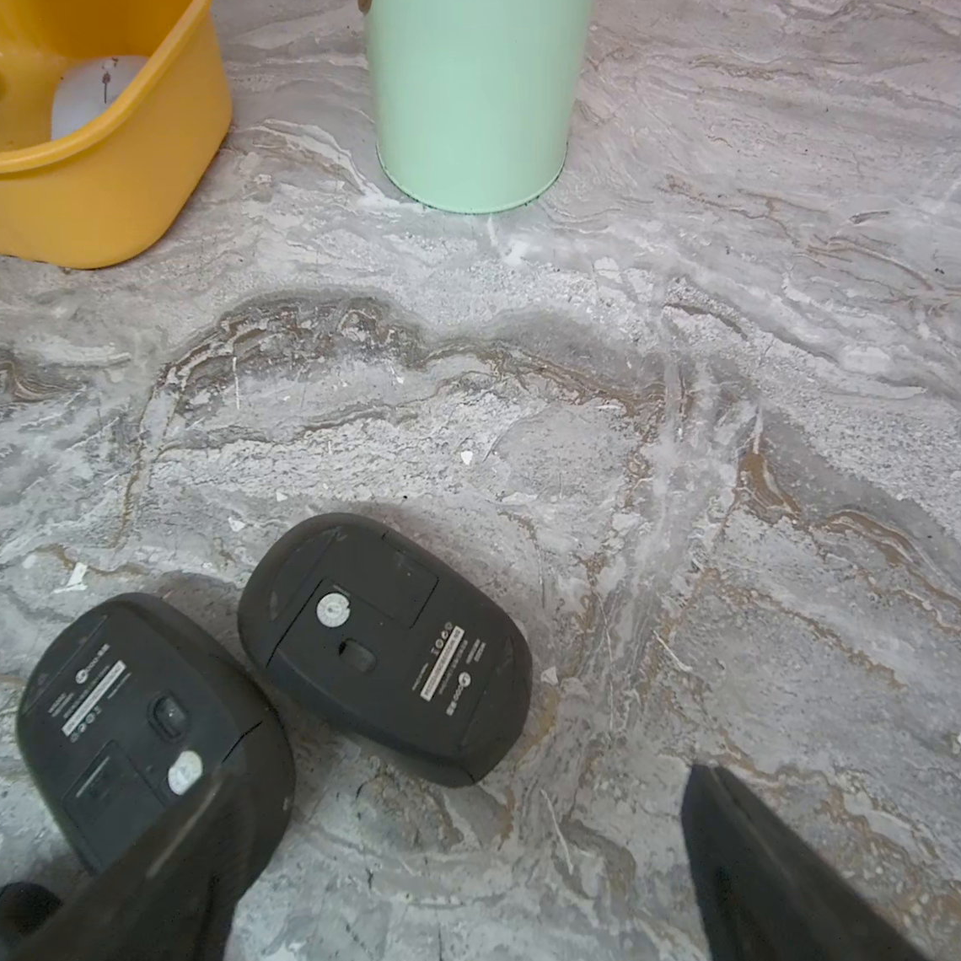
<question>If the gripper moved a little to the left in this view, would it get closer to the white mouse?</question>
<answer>yes</answer>
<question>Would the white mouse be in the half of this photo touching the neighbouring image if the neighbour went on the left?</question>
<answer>yes</answer>
